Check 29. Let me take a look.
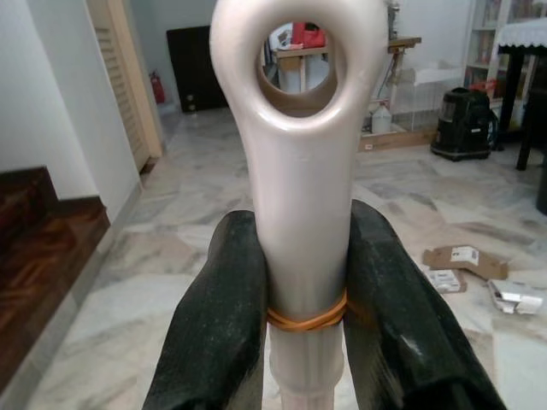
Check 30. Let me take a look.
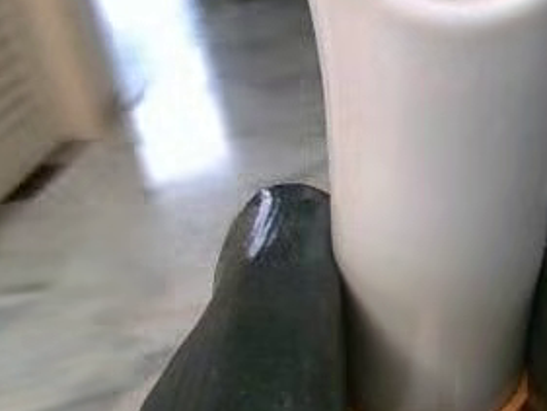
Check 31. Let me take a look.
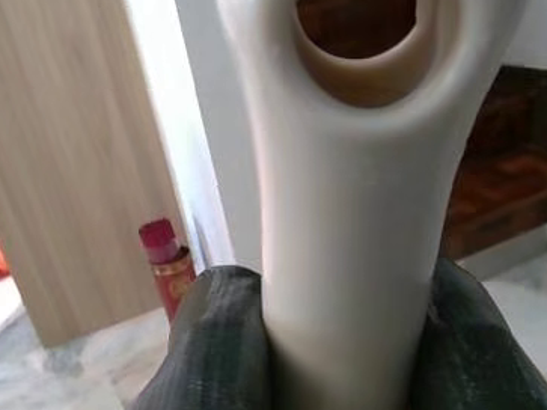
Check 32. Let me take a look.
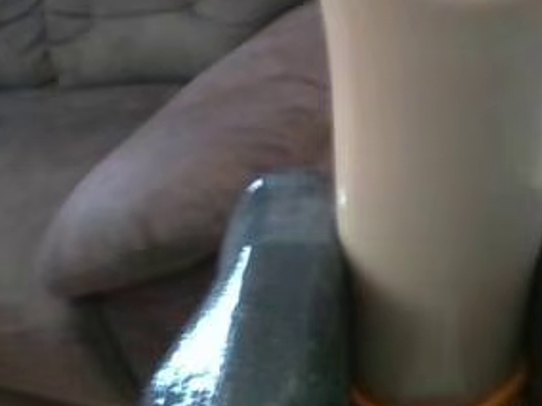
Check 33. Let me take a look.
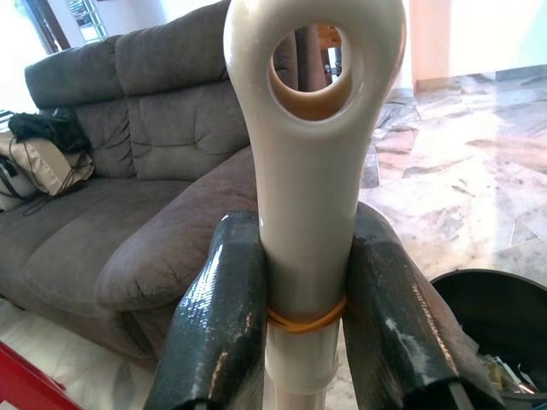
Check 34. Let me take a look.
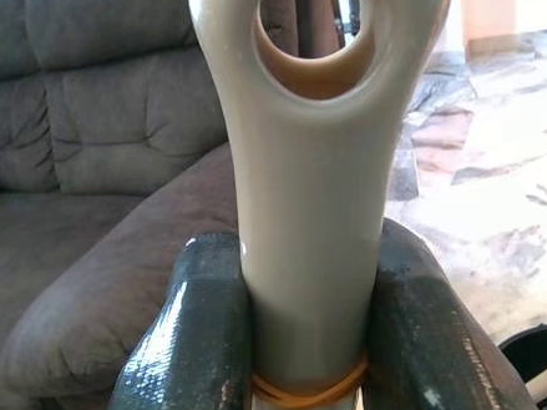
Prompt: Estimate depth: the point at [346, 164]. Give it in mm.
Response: 62

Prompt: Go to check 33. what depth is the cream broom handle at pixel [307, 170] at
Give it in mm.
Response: 62

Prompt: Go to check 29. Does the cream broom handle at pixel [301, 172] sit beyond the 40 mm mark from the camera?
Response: Yep.

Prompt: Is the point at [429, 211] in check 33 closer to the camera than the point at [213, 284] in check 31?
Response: Nope.

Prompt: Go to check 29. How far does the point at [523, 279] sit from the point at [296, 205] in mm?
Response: 1424

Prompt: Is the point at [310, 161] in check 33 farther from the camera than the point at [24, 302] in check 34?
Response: Nope.

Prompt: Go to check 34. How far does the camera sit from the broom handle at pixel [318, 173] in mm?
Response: 62

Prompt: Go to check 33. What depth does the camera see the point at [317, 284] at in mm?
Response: 76

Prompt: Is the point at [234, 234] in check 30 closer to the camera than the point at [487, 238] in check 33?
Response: Yep.

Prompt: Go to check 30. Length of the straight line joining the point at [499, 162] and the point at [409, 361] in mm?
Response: 23

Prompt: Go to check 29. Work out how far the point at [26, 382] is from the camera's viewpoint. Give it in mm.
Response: 964

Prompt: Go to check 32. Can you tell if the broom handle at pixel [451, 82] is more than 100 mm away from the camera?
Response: Nope.

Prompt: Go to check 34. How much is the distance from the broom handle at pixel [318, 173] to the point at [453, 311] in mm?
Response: 25

